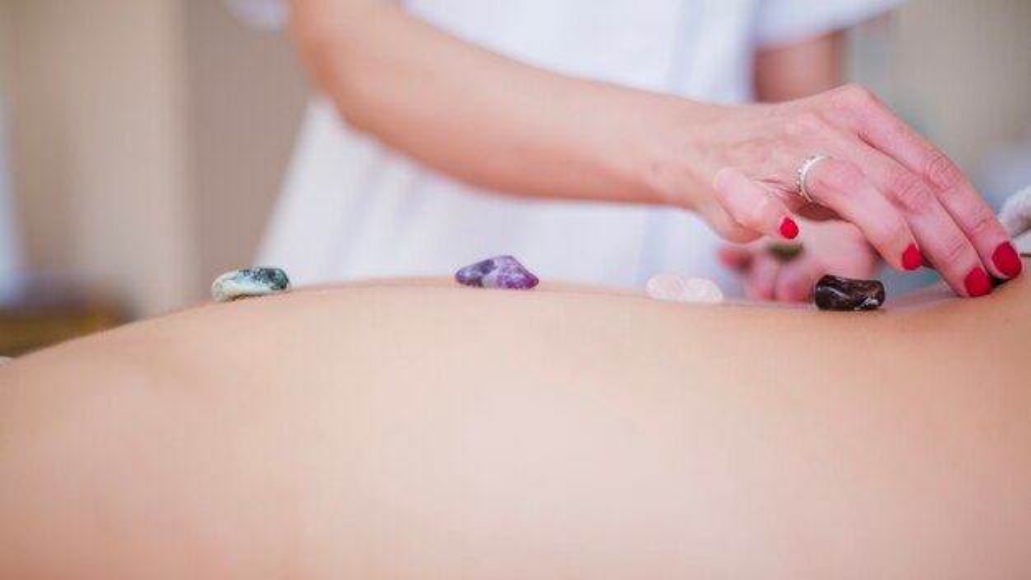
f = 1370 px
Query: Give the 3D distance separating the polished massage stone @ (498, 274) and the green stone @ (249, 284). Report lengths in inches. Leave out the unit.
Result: 4.1
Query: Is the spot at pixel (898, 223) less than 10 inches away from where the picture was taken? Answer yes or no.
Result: no
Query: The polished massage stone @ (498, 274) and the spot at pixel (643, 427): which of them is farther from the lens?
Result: polished massage stone @ (498, 274)
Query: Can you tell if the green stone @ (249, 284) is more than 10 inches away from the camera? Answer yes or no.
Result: yes
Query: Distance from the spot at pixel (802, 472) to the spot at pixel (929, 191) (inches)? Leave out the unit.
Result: 7.4
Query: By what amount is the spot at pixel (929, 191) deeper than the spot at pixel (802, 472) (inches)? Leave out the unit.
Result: 5.3
